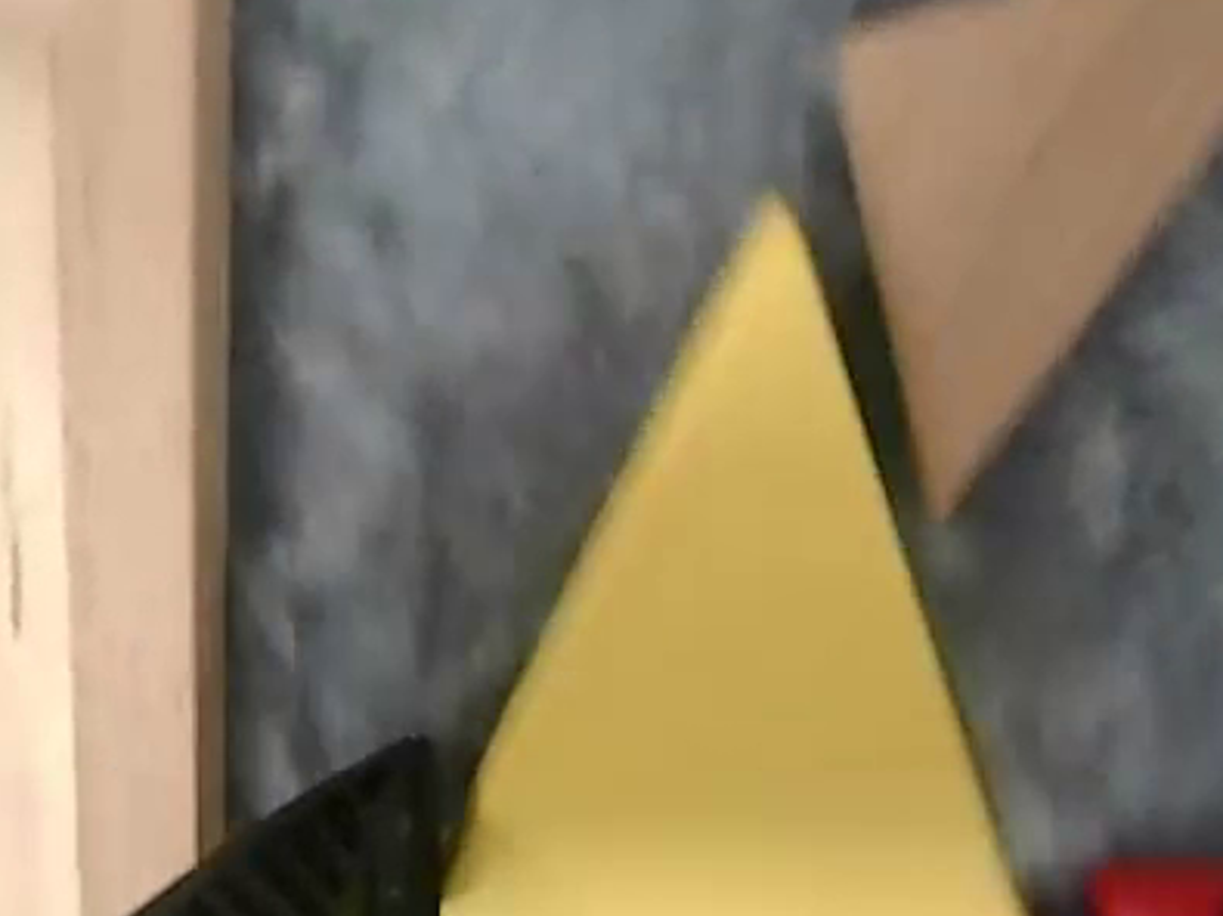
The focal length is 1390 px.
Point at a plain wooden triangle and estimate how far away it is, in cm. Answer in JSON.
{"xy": [1060, 137], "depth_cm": 9.2}
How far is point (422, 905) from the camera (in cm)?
11.1
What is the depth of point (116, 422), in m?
0.100
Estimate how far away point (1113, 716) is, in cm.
11.7
